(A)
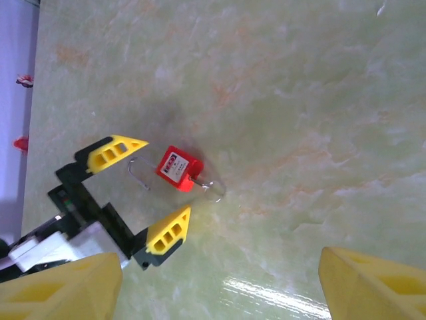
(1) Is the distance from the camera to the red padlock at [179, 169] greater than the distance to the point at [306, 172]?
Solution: Yep
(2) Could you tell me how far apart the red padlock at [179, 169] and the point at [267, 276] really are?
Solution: 5.6 inches
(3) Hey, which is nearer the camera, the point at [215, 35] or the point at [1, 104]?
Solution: The point at [215, 35]
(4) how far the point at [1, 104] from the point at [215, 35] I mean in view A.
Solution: 26.5 inches
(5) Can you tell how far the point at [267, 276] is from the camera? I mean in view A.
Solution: 9.6 inches
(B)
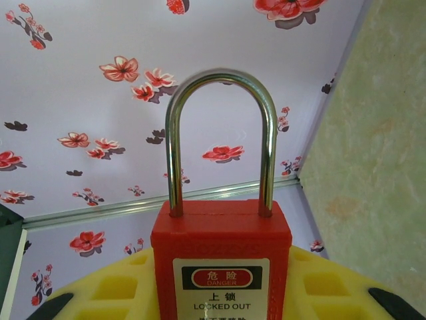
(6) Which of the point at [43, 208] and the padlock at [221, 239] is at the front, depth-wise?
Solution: The padlock at [221, 239]
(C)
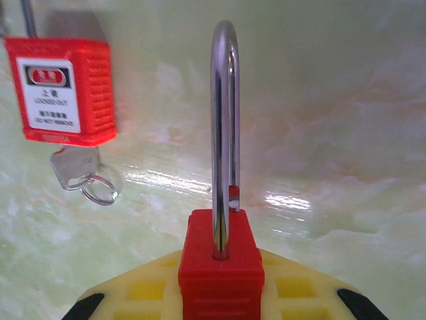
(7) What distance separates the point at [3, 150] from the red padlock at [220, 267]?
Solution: 6.6 inches
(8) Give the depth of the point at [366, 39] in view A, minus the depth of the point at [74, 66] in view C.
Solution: 4.1 inches
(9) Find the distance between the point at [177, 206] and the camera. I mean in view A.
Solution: 12.6 inches
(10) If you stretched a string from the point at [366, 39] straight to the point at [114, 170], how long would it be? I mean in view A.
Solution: 14.3 inches
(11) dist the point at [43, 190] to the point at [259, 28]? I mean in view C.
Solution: 6.1 inches
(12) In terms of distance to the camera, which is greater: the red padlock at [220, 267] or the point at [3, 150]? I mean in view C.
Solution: The point at [3, 150]
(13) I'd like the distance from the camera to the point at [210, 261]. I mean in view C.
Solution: 2.4 inches
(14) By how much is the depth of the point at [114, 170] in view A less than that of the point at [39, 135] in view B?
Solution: 6.8 inches
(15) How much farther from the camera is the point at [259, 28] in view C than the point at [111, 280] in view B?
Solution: 1.3 inches
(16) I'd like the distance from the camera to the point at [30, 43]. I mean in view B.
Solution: 16.2 inches
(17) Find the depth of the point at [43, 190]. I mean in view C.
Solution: 6.4 inches
